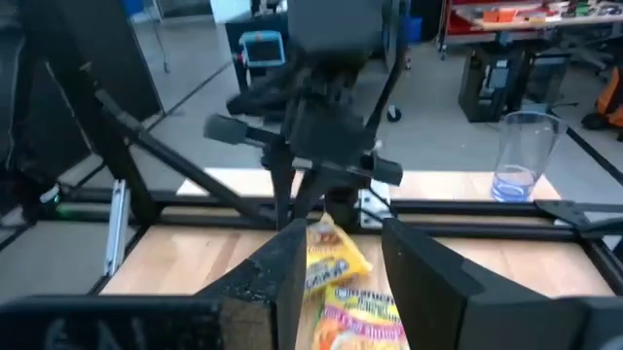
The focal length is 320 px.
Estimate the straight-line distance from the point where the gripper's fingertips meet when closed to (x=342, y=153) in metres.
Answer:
0.142

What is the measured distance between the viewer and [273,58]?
2.274m

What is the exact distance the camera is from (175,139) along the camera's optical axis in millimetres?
2614

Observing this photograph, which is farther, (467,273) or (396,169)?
(396,169)

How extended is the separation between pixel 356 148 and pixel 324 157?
0.085ft

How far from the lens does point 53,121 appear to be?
7.207 feet

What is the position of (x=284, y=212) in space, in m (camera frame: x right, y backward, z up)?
(-0.025, -0.291, -0.033)

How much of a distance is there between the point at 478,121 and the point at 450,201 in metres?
2.293

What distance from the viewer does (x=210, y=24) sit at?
5.311 meters

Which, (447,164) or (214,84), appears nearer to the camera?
(447,164)

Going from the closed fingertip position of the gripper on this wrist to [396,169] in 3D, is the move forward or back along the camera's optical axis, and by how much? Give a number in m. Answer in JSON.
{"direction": "forward", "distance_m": 0.183}

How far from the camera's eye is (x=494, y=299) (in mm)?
55

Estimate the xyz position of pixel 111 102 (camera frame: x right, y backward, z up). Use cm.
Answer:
(-28.9, -44.8, 10.7)

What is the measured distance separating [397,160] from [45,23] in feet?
6.514

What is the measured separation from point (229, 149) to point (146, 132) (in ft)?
6.453

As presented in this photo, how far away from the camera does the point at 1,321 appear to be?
3.6 cm

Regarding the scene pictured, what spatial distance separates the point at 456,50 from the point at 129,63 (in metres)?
3.822

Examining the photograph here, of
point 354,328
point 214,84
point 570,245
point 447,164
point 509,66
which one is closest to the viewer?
point 354,328

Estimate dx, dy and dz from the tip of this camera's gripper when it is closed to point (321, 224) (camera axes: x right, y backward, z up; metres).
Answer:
(0.005, -0.405, -0.058)

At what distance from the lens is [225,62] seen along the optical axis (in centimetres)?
435.9

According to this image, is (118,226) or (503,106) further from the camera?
(503,106)

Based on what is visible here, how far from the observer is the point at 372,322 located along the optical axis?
1.209ft

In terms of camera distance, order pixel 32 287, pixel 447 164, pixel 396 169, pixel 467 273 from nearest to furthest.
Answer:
pixel 467 273
pixel 396 169
pixel 32 287
pixel 447 164

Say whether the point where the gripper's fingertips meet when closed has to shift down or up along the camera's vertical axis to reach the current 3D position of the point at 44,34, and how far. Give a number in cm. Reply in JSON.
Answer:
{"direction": "up", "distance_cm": 19.5}

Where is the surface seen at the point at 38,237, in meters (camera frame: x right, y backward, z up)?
(-1.601, -1.815, -0.355)

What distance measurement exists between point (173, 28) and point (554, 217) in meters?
6.007

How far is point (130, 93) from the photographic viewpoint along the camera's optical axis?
107.04 inches
